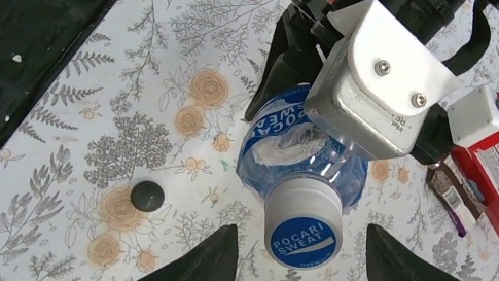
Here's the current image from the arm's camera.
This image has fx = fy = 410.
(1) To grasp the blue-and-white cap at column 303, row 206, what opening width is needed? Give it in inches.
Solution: 1.1
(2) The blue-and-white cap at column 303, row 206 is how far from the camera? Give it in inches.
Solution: 5.7
